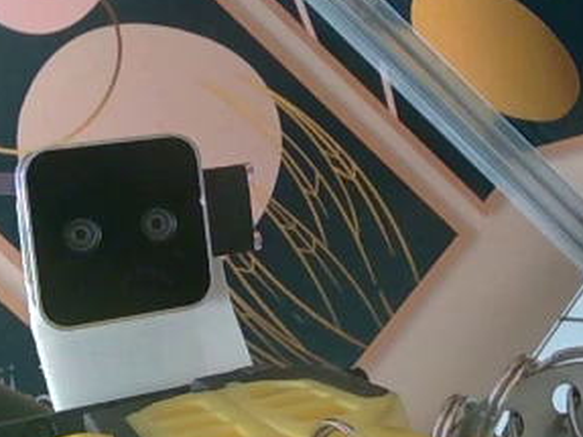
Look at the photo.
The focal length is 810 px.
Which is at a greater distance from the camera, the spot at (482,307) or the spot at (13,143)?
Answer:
The spot at (482,307).
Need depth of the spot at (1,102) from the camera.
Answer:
71.2 centimetres.
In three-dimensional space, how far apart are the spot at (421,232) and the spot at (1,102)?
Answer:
43.0 centimetres.
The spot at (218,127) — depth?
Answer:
77.2 centimetres.
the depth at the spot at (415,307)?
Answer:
81.9 centimetres.
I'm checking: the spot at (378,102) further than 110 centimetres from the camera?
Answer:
No.
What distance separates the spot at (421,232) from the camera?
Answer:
82.7 centimetres.
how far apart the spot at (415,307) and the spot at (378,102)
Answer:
20.9 centimetres.
